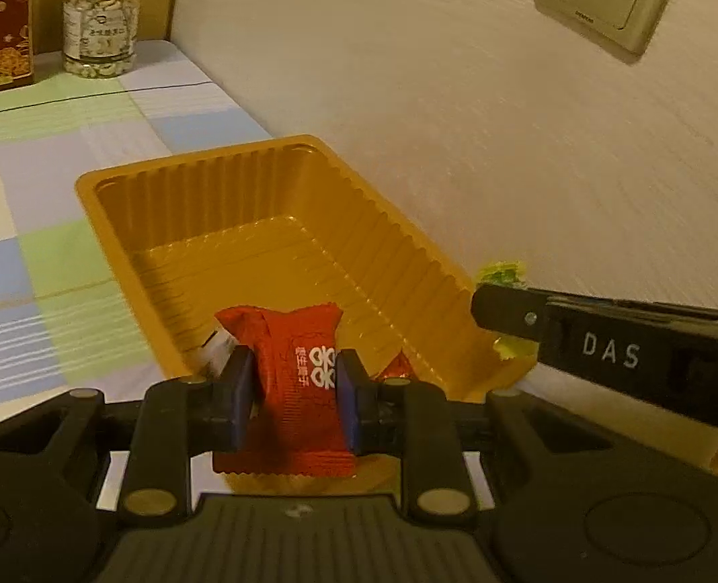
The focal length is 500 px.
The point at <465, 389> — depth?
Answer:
350 mm
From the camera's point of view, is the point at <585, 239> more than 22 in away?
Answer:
no
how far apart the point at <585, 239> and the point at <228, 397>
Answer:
289 mm
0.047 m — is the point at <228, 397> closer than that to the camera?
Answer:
no
